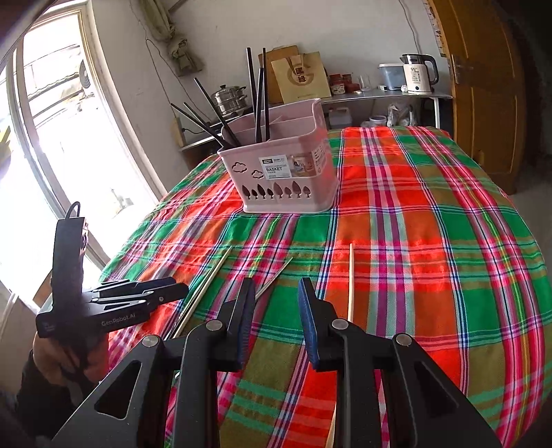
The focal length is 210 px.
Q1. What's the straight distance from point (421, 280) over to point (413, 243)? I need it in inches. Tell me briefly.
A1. The actual distance between point (421, 280) and point (413, 243) is close to 1.9in.

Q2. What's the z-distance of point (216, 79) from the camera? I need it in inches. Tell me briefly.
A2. Along the camera's viewing axis, point (216, 79) is 55.0in out.

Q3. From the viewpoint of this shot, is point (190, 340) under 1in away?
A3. no

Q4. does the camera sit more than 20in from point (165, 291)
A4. no

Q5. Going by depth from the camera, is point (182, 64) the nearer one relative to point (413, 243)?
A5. no

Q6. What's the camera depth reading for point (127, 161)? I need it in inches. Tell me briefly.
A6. The camera is separated from point (127, 161) by 46.7in.

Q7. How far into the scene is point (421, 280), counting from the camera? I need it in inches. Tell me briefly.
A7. The z-distance from the camera to point (421, 280) is 6.3in.

